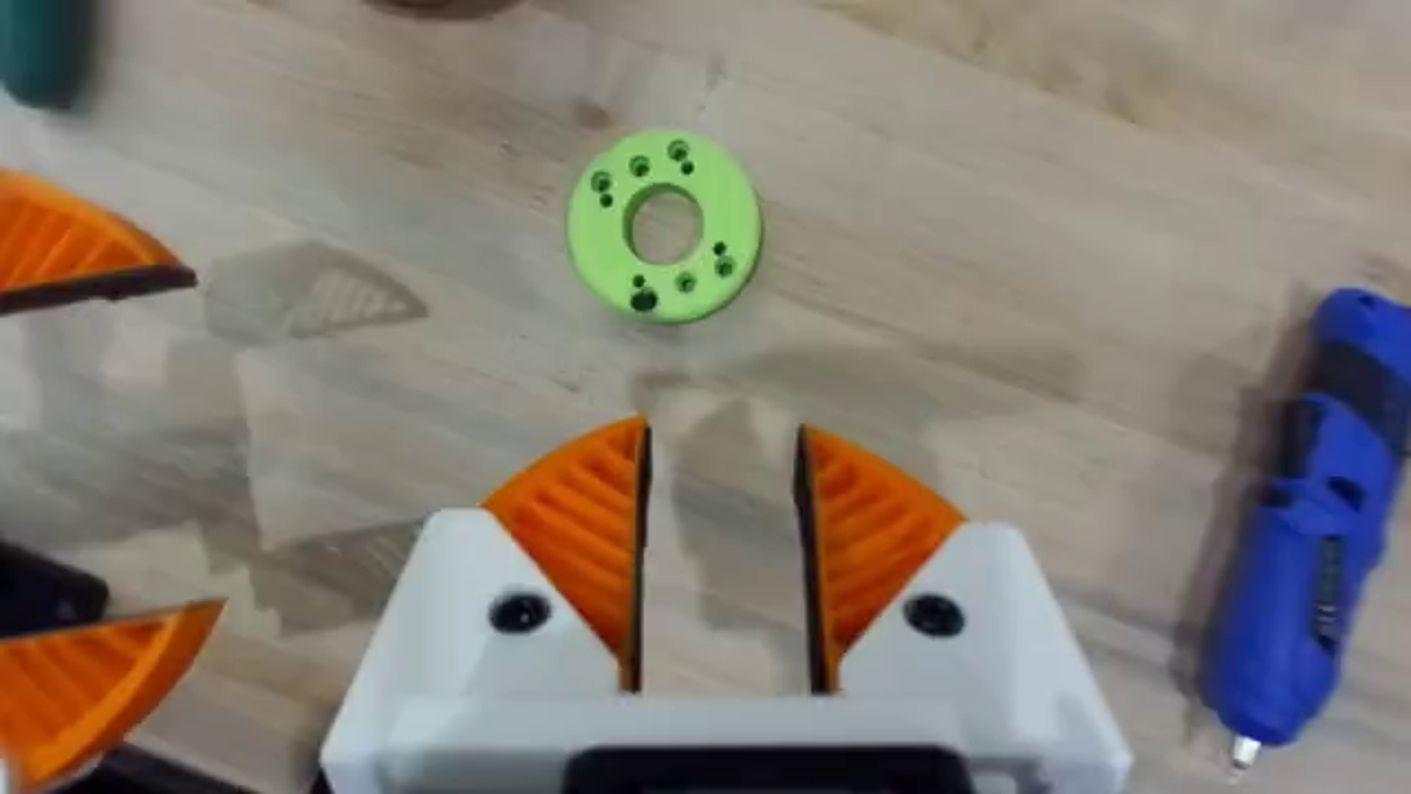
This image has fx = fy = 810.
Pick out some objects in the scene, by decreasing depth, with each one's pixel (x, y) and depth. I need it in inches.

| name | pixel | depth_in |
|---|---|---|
| lime green plastic ring | [602, 201] | 14.9 |
| blue electric screwdriver | [1317, 530] | 14.0 |

